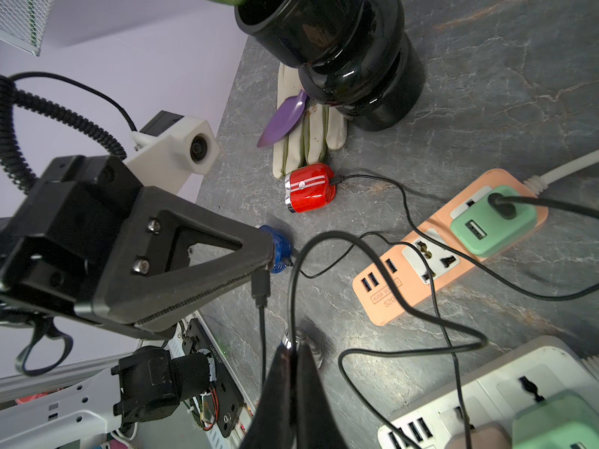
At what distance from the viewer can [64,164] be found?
0.380 ft

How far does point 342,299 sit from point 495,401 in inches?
5.90

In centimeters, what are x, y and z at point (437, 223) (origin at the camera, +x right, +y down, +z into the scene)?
(11.7, -0.1, 21.9)

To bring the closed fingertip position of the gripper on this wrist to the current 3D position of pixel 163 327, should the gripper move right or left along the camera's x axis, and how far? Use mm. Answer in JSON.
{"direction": "left", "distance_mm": 66}

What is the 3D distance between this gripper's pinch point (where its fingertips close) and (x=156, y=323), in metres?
0.072

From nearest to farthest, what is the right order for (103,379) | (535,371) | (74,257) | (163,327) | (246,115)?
1. (74,257)
2. (163,327)
3. (535,371)
4. (103,379)
5. (246,115)

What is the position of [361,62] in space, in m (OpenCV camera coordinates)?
(0.051, -0.127, 0.210)

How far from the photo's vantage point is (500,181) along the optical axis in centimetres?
19.6

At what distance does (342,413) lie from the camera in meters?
0.286

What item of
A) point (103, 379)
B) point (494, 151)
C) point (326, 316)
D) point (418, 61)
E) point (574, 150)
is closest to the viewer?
point (574, 150)

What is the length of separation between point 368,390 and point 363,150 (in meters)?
0.249

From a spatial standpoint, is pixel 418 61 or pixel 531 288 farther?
pixel 418 61

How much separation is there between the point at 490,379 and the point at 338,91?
241 millimetres

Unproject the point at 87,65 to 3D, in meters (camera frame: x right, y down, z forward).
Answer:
(-0.368, -0.256, 0.414)

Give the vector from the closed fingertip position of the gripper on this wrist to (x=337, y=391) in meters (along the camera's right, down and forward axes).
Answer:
(0.046, 0.129, 0.197)

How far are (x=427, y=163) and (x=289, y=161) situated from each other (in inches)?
7.26

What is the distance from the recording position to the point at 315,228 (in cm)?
34.2

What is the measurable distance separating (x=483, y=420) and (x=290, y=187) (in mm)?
269

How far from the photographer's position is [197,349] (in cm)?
48.6

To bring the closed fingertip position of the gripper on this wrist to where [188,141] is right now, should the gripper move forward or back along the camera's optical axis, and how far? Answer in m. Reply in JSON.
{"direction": "forward", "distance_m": 0.067}

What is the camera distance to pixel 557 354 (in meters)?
0.167

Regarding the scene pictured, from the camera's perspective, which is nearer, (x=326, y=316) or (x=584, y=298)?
(x=584, y=298)

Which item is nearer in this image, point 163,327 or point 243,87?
point 163,327

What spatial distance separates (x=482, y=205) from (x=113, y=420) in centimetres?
45.9

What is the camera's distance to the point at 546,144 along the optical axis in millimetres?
205

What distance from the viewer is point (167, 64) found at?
19.09 inches

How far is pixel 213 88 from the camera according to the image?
21.70 inches
